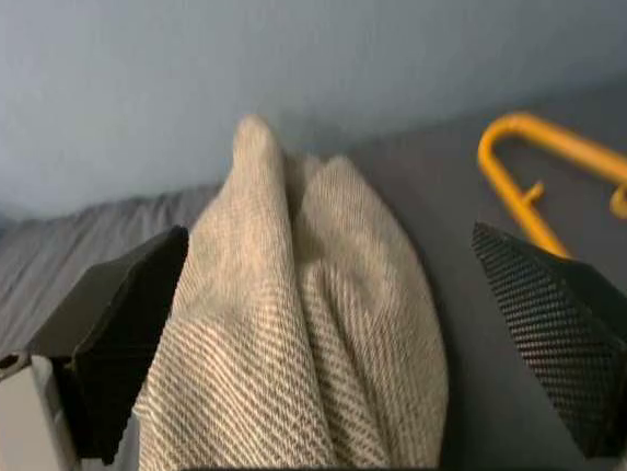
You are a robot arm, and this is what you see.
Find the real distance, not the image one, between the point at (387,320) and the point at (240,54). In meters, please. Format: JSON
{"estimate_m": 0.312}

From where this photo was taken, how far away is the point at (427,428), in meters? Format: JSON
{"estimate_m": 0.207}

Is the separation between the point at (335,64) and the camera under 0.2m? Format: JSON
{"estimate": false}

Check which of the point at (561,130) and the point at (74,161) is farther from the camera. Format: JSON
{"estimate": "point at (74,161)"}

Which is closer to the camera if you compare the point at (515,12) and the point at (387,320)? Format: JSON
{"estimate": "point at (387,320)"}

Find the distance between the point at (240,54) and the camera. In meters, please. Format: JSON
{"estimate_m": 0.422}

How far off is the point at (561,130) from the point at (427,428), in meters? Format: JSON
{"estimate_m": 0.256}

Using depth, how far is the point at (515,12) from the point at (74,161), in meters? Format: JSON
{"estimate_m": 0.750}

